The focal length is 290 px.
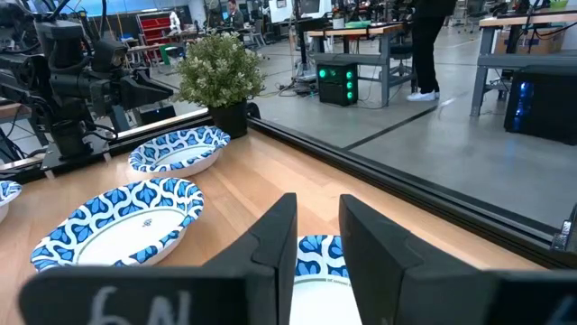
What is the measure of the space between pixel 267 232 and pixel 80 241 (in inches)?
15.02

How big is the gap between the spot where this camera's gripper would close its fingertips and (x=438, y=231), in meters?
0.268

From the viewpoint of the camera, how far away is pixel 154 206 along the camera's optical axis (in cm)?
41.3

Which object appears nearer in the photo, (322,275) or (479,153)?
(322,275)

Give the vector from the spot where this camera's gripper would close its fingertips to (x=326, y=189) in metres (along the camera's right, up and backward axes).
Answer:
(0.049, -0.020, -0.317)

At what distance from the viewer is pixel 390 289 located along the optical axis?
0.064 metres

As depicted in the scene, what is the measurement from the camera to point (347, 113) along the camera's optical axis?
3.434m

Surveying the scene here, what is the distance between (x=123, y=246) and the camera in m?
0.342

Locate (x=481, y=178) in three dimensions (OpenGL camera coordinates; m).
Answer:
(1.308, -0.103, -1.917)

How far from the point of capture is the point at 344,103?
363.7cm

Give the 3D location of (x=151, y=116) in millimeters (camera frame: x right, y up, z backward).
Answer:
(-976, 340, -2103)

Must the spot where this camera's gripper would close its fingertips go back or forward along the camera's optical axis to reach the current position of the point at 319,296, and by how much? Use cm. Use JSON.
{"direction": "forward", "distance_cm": 14.5}

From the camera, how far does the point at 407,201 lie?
0.372m

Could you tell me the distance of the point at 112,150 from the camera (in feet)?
2.172

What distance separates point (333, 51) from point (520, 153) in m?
2.847

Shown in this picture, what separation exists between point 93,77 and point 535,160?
2.614 meters

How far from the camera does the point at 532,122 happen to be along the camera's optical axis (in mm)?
2360

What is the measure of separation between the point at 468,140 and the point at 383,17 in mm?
2030

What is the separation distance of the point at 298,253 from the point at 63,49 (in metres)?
0.543

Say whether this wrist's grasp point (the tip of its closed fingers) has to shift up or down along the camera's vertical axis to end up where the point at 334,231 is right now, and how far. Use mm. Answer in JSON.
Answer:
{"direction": "down", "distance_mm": 62}

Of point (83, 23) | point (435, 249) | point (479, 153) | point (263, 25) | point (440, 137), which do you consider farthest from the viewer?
point (263, 25)

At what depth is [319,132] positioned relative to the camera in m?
3.034

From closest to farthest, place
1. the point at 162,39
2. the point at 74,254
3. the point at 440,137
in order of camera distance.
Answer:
the point at 74,254 < the point at 440,137 < the point at 162,39

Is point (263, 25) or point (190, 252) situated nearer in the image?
point (190, 252)

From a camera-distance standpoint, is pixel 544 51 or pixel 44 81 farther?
pixel 544 51

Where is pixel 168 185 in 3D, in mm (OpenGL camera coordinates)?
(-168, -32, -412)

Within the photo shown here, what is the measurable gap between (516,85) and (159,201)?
3.017 meters
